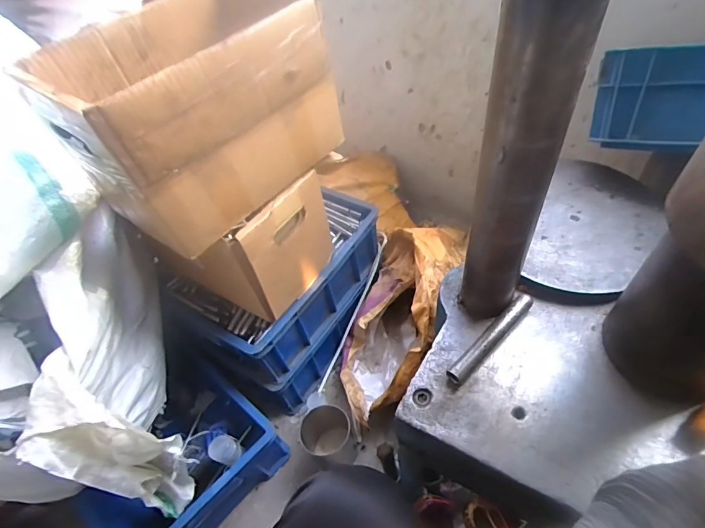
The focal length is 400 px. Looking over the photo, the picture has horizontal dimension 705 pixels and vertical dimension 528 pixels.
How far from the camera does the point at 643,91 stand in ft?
1.616

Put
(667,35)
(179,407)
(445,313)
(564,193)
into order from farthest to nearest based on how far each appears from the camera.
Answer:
(179,407) > (667,35) > (564,193) > (445,313)

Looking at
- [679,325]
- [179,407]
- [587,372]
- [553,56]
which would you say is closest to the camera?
[553,56]

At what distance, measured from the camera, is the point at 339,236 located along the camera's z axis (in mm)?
827

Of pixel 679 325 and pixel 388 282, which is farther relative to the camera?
pixel 388 282

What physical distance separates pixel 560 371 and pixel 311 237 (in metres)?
0.431

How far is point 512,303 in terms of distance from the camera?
46.0 cm

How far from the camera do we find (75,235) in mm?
556

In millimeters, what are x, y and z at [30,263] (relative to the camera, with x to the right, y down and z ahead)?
(-378, 3, 519)

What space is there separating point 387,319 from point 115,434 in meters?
0.620

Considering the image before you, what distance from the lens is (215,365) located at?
899mm

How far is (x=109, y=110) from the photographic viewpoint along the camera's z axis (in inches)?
15.44

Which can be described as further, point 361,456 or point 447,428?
point 361,456

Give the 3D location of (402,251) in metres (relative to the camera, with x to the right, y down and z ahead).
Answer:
(0.115, -0.025, 0.891)

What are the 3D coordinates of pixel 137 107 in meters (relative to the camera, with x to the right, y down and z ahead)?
(-0.196, -0.143, 0.405)

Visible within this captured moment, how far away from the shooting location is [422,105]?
3.317 ft

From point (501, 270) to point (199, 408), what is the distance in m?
0.783

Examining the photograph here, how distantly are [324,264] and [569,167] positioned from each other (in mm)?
445

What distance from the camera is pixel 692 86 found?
466 mm

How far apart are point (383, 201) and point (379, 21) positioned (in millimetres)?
394

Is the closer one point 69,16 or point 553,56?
point 553,56

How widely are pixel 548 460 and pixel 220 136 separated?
1.606ft

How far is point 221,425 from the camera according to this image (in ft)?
2.711
